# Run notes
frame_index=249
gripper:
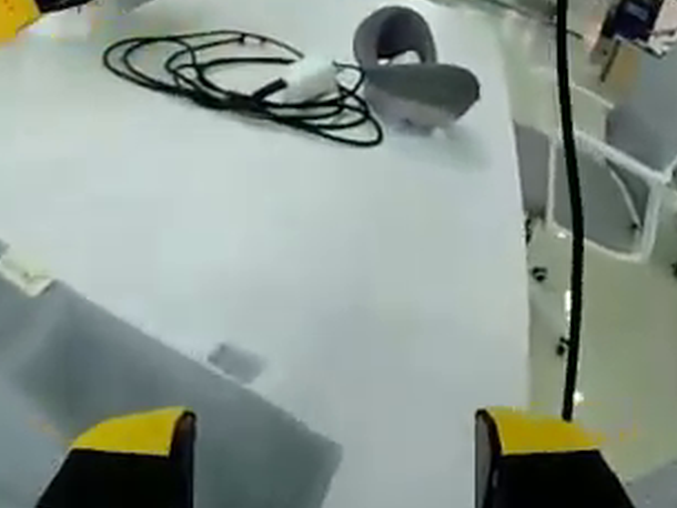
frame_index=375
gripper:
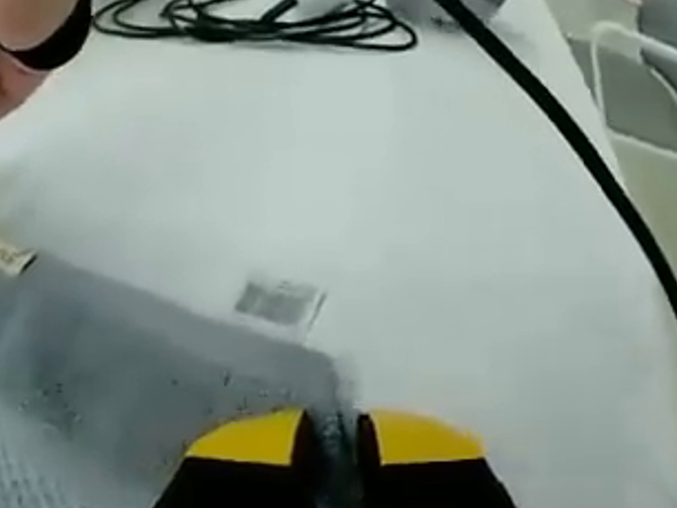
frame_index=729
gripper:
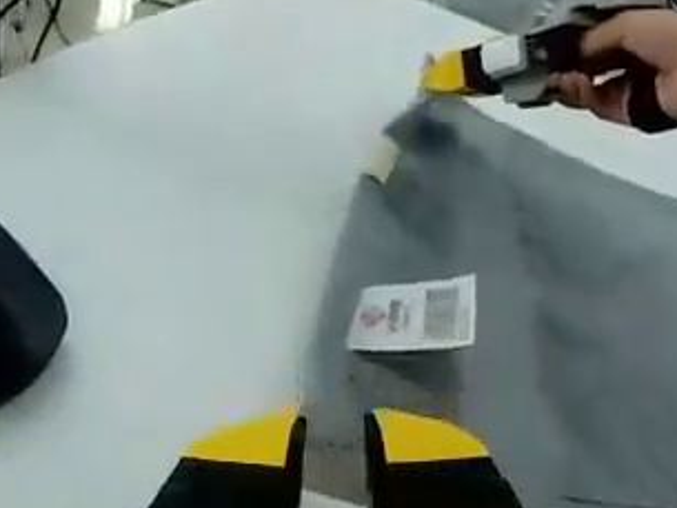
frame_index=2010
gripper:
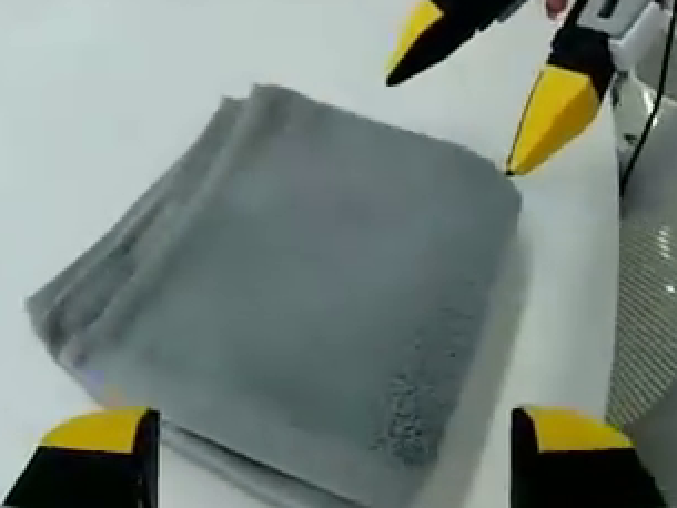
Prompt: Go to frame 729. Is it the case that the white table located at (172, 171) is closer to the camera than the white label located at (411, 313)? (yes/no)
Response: No

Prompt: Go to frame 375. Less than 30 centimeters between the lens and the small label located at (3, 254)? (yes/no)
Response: Yes

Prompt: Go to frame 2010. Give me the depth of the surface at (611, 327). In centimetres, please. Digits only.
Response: 23

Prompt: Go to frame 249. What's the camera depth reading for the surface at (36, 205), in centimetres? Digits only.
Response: 25

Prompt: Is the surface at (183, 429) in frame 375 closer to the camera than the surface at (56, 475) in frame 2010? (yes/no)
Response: No

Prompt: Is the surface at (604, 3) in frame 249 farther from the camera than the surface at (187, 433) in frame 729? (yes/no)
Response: Yes

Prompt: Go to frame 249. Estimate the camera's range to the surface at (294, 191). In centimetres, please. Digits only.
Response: 33

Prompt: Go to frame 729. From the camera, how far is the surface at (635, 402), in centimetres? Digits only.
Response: 19

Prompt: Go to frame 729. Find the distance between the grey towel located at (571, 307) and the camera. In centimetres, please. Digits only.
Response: 24

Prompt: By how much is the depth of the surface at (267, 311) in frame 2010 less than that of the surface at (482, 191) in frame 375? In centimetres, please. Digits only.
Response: 3

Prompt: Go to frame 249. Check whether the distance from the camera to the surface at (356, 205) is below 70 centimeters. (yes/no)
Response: Yes

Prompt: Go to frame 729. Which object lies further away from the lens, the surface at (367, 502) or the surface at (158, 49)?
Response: surface at (158, 49)

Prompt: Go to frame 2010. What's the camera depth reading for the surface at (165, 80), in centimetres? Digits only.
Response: 35

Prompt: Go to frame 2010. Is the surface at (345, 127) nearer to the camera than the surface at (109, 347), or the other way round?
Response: surface at (109, 347)

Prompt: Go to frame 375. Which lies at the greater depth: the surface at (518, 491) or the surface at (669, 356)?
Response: surface at (669, 356)

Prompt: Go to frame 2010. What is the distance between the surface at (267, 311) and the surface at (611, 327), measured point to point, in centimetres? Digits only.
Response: 18

